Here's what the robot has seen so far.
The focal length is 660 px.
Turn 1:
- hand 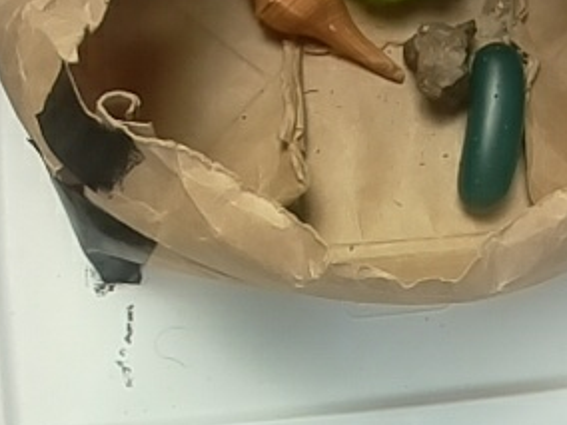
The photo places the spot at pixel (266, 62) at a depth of 31 cm.
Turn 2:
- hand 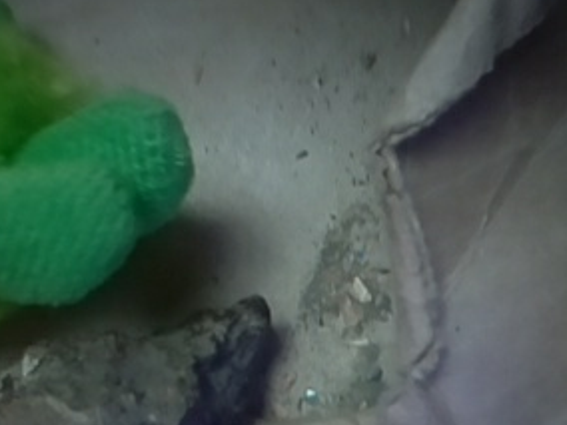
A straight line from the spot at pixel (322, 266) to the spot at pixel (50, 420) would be 4 cm long.
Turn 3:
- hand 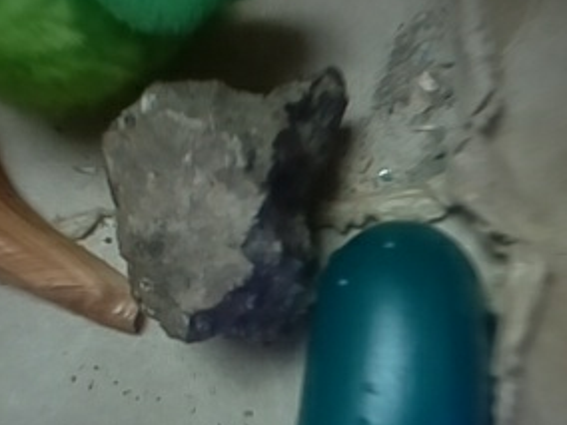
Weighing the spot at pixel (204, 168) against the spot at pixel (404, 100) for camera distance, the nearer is the spot at pixel (204, 168).
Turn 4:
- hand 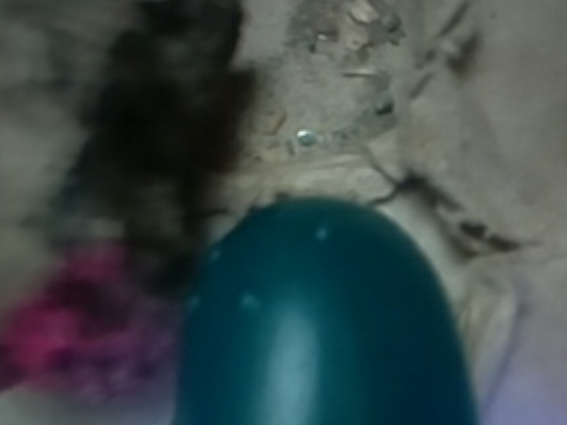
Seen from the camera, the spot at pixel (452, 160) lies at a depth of 6 cm.
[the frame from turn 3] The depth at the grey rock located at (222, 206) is 8 cm.
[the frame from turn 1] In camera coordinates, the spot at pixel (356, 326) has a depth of 29 cm.
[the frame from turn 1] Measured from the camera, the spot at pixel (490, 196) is 28 cm away.
